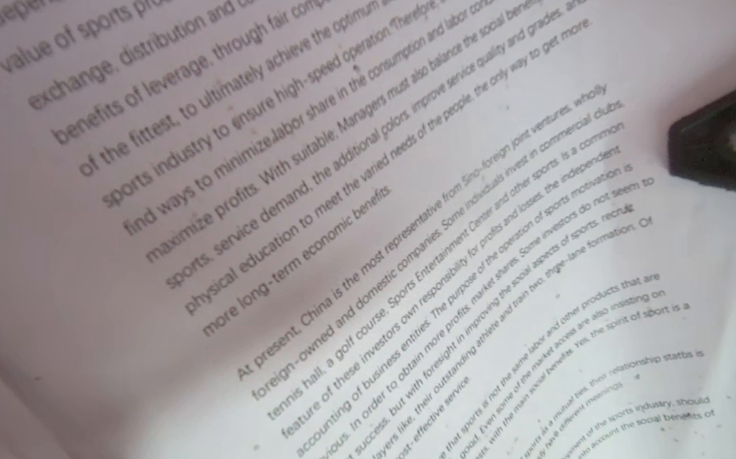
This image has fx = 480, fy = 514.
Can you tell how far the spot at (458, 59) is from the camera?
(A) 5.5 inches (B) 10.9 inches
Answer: A
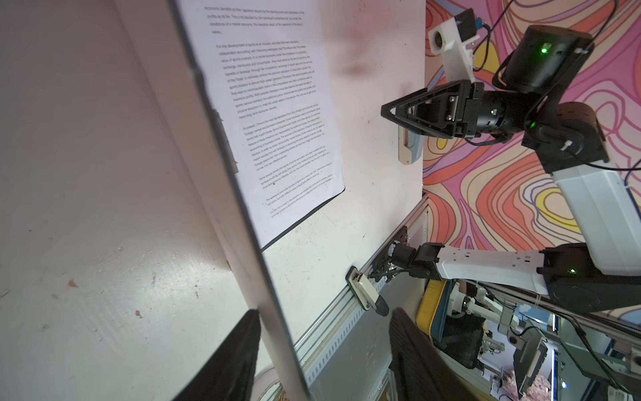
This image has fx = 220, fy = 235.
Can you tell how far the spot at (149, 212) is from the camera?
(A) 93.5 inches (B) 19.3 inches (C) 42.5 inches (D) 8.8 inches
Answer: D
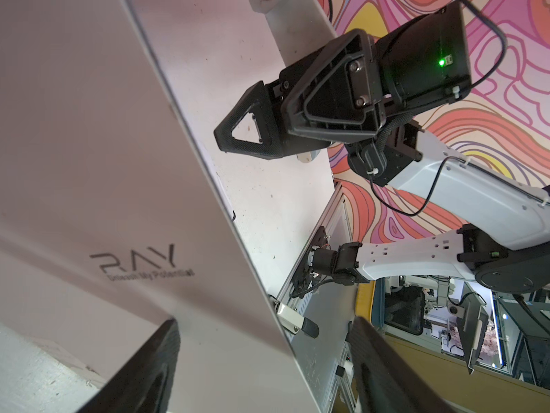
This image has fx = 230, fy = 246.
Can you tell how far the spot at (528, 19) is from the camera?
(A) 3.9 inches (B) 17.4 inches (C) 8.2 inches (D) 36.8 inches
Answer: B
